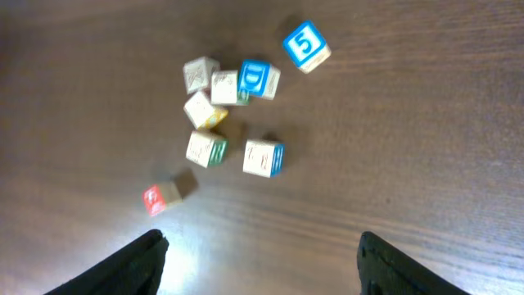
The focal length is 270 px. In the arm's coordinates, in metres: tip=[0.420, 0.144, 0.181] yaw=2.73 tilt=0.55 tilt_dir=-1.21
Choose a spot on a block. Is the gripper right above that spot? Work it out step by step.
Block: pixel (306, 47)
Where the gripper would land: (334, 174)
Offset right in the picture ≈ -0.021 m
Offset up in the picture ≈ 0.118 m
Picture right, in the arm's axes = (cos(yaw), sin(yaw)) = (cos(2.73), sin(2.73)) = (-0.916, 0.400)
Picture up, in the arm's axes = (-sin(yaw), cos(yaw)) = (-0.400, -0.916)
Move = offset right × picture right + offset up × picture up = -0.021 × (-0.916, 0.400) + 0.118 × (-0.400, -0.916) = (-0.028, -0.116) m
Goal = tip + move = (0.420, 0.144) + (-0.028, -0.116) = (0.392, 0.028) m
Distance to move = √((-0.028)² + (-0.116)²) = 0.119 m
Lined up (within 0.02 m)? 0.119 ≥ 0.02, so no
